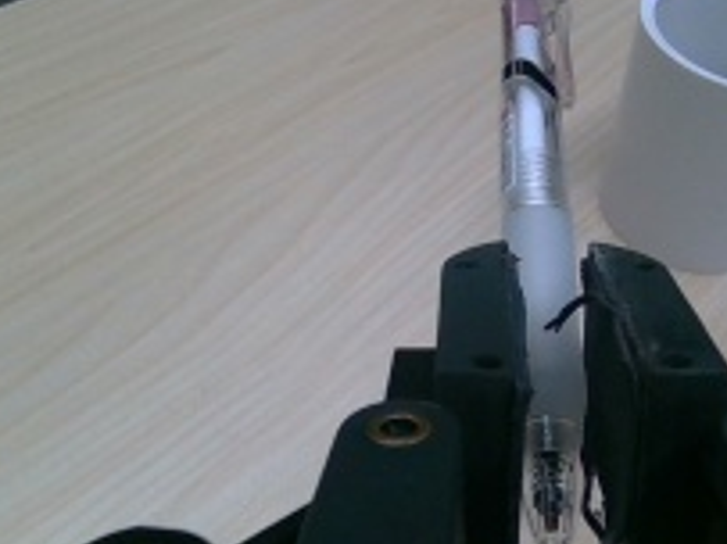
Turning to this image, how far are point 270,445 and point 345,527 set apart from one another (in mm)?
222

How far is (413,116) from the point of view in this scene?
38.9 cm

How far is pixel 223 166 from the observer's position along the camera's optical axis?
37.2 cm

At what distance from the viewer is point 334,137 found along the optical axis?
38.1 centimetres

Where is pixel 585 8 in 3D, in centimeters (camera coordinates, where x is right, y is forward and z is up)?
(13.2, 44.8, 15.7)

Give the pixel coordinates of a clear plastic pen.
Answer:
(535, 148)

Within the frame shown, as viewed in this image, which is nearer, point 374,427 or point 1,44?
point 374,427

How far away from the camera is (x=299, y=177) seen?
1.198 feet

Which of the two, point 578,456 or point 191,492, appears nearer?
point 578,456

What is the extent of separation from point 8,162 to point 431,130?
0.19m

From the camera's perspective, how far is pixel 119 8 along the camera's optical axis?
1.510 ft

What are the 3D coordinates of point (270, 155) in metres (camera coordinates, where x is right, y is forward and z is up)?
(-0.042, 0.376, 0.055)

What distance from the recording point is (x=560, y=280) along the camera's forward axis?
0.390ft

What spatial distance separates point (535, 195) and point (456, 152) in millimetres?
234

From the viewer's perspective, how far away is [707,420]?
74 millimetres

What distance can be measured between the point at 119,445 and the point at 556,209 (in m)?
0.20

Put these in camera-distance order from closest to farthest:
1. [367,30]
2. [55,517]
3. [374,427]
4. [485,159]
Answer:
[374,427] → [55,517] → [485,159] → [367,30]

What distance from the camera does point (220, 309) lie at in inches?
12.53
